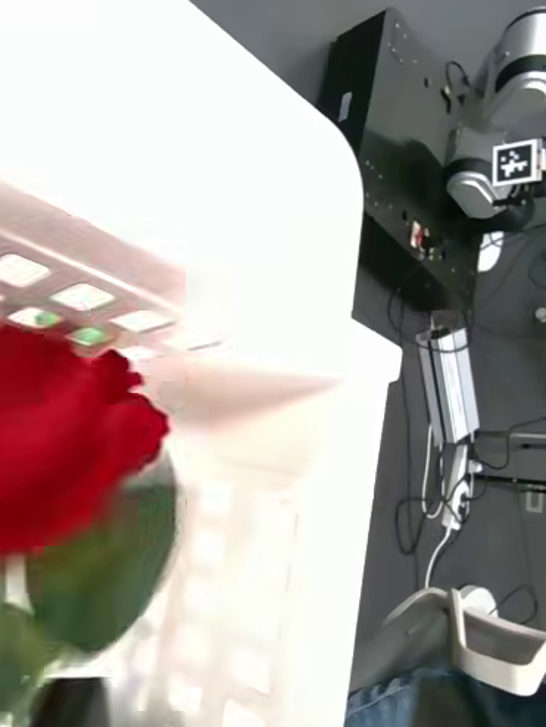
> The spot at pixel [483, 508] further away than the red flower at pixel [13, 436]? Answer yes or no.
yes
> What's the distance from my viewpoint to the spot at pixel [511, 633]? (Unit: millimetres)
It's 1047 millimetres away.
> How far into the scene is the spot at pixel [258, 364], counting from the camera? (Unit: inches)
Around 10.2 inches.
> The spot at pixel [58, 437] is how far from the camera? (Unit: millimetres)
That's 142 millimetres.
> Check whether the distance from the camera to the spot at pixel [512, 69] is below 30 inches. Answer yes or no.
no
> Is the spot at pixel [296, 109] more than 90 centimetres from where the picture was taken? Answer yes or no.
no
